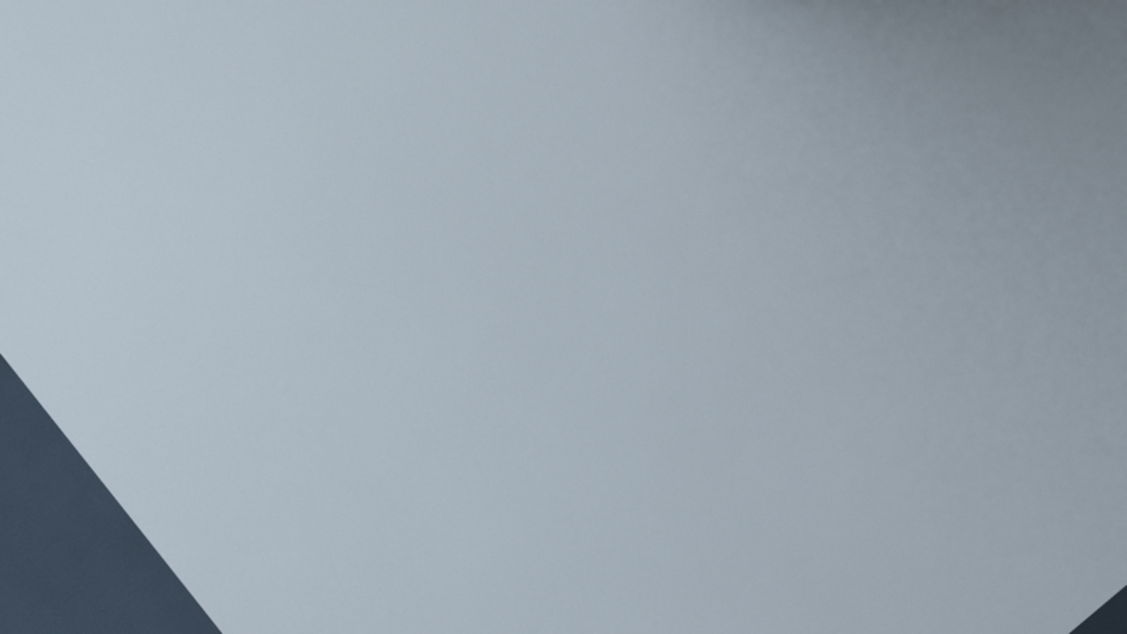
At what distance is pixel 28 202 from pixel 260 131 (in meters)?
0.04

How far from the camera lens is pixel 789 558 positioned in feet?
1.32

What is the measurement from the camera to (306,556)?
0.40 meters

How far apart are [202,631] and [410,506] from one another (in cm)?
29.2

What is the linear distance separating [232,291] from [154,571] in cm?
29.0

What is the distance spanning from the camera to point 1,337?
1.337 feet

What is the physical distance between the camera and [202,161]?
16.19 inches

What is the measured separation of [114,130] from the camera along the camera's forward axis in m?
0.41

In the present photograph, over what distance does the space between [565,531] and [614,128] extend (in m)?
0.07

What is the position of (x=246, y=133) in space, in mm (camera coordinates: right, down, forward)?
(-56, -32, 412)

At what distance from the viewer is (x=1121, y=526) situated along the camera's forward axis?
40.3cm

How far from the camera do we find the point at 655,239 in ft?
1.34

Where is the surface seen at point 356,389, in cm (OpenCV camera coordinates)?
(-3.6, 1.3, 40.6)

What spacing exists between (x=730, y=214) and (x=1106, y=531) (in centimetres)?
8.5

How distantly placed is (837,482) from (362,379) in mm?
84

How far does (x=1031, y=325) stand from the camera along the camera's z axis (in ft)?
1.34

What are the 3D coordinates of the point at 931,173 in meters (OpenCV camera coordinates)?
(0.064, -0.025, 0.411)

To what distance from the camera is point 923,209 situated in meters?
0.41
